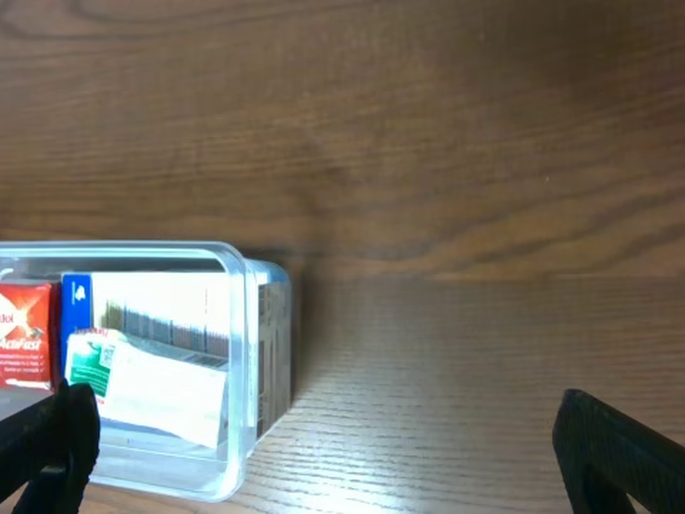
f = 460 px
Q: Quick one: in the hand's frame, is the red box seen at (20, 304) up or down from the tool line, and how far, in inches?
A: down 3.8 inches
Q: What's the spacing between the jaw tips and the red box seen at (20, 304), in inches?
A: 12.6 inches
